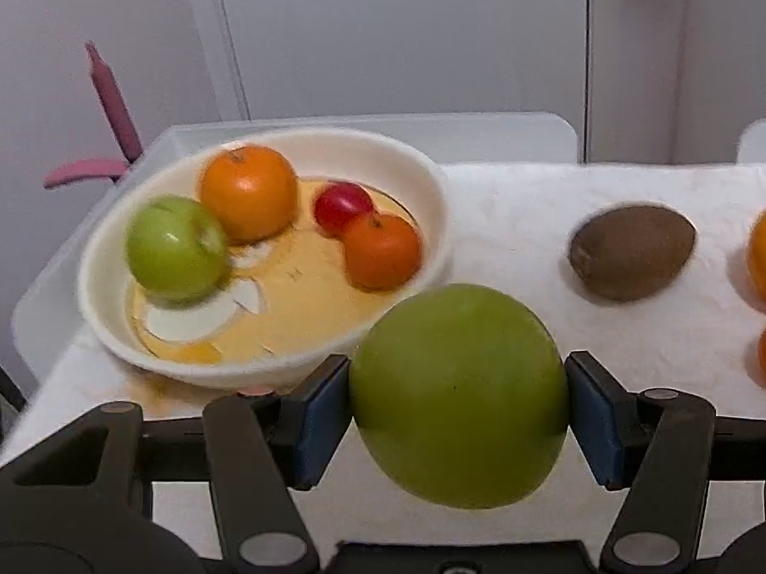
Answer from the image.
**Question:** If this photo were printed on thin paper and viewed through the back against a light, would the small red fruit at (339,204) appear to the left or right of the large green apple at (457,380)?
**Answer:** right

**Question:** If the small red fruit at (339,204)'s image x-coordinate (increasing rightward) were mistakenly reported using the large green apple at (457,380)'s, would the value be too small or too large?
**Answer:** too large

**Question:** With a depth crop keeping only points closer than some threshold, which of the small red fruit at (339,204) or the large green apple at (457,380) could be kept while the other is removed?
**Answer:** the large green apple

